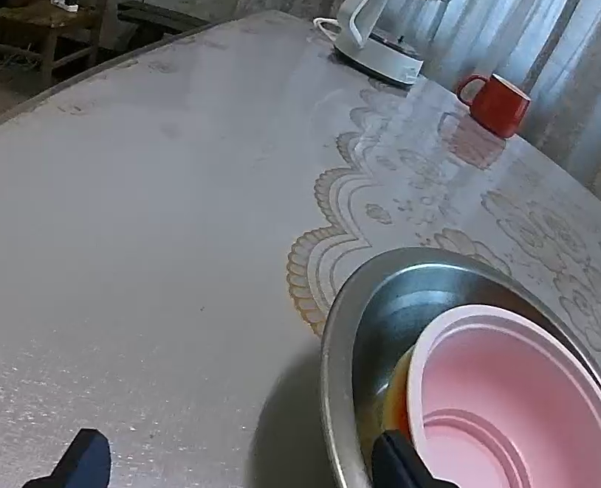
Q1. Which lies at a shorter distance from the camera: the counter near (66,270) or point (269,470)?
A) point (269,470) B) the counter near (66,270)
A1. A)

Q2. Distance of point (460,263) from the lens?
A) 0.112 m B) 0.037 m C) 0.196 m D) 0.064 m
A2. C)

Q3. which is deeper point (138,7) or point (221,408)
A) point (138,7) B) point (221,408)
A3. A)

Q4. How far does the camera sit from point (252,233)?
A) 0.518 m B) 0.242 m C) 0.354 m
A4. B)

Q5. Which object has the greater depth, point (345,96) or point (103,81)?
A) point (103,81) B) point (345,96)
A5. B)

